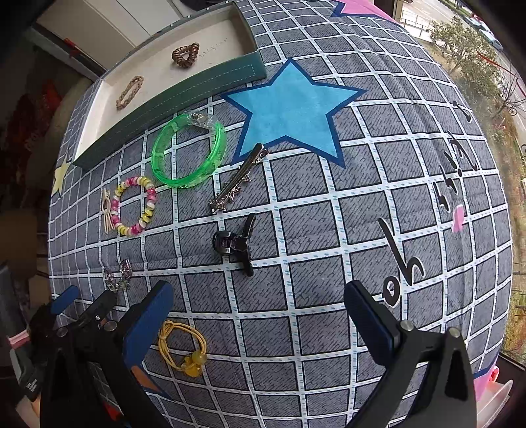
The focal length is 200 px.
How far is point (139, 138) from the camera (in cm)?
19.5
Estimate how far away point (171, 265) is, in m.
0.161
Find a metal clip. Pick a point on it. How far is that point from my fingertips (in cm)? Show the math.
Where the fingertips would meet: pixel (259, 280), depth ~ 12.9 cm
Metal clip: pixel (223, 198), depth ~ 15.0 cm
Ahead = object depth - fingertip depth = 15.0 - 12.9 = 2.1 cm
Right of the fingertips ~ -2.6 cm
Down from the fingertips ~ -5.6 cm
Straight-line distance = sqrt(ahead**2 + right**2 + down**2) = sqrt(2.1**2 + (-2.6)**2 + (-5.6)**2) = 6.5 cm
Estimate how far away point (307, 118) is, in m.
0.147
